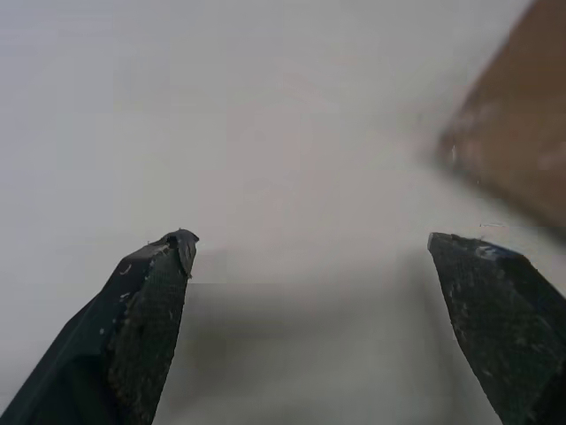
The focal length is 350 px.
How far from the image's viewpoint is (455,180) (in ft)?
0.418

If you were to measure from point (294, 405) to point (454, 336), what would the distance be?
0.048 meters

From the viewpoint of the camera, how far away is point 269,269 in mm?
107

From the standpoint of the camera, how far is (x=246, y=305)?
10.0 centimetres

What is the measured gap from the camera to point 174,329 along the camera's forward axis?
8.1 centimetres

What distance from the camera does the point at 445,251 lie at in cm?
9.2

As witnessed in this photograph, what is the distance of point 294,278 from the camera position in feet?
0.350

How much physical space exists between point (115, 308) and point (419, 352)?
0.252ft

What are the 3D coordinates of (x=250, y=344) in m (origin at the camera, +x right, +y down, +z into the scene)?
(-0.009, 0.035, 0.094)

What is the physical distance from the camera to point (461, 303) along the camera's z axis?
8.3 cm

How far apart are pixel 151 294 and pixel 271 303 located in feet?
0.129

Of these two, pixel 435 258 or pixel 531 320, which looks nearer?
pixel 531 320

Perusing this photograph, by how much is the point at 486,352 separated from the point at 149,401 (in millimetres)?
70

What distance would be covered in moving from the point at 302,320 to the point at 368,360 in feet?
0.067

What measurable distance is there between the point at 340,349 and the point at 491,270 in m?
0.044

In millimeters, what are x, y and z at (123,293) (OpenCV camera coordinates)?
(-31, 15, 66)

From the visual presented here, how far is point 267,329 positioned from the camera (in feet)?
0.318

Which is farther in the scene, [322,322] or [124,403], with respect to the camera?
[322,322]

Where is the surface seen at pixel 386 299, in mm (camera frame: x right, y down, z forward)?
(30, 25, 103)

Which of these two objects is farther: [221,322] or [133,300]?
[221,322]

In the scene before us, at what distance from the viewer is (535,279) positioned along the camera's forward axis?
67 mm
